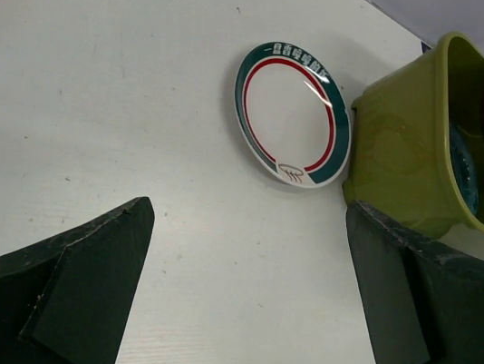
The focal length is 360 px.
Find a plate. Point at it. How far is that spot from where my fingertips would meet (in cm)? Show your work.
Where the fingertips would meet: at (247, 207), depth ≈ 14.9 cm
Plate: at (290, 106), depth ≈ 48.4 cm
Ahead = object depth - fingertip depth = 48.4 - 14.9 = 33.5 cm
Right of the fingertips ≈ 4.6 cm
Down from the fingertips ≈ -9.8 cm
Straight-line distance = sqrt(ahead^2 + right^2 + down^2) = sqrt(33.5^2 + 4.6^2 + (-9.8)^2) = 35.2 cm
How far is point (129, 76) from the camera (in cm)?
36.3
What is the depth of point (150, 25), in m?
0.390
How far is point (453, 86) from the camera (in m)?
0.572
